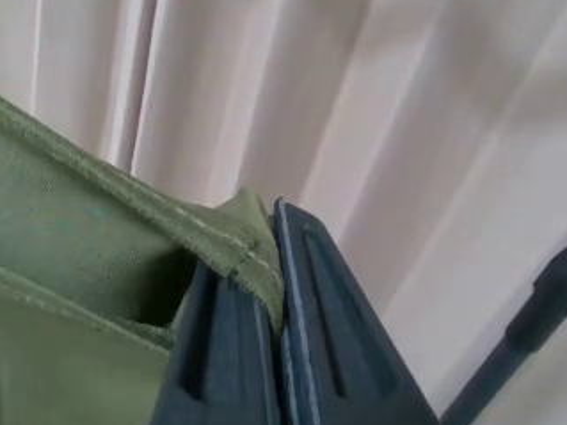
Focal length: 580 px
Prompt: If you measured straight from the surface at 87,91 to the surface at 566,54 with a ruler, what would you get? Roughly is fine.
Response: 64 cm

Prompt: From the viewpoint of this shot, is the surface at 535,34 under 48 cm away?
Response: No

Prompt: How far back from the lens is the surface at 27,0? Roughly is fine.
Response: 81 cm

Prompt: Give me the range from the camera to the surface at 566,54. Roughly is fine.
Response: 61 cm

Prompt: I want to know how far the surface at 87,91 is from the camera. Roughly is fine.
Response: 88 cm

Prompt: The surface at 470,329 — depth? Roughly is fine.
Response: 82 cm

